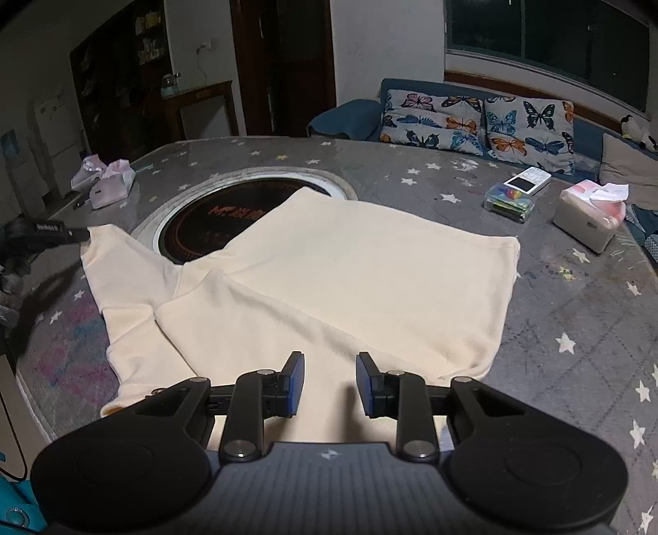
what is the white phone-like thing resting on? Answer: it's resting on a small clear container with colourful things inside.
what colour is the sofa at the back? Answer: the sofa is blue.
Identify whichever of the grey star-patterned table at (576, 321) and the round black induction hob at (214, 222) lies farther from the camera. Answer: round black induction hob
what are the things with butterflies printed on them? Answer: cushions
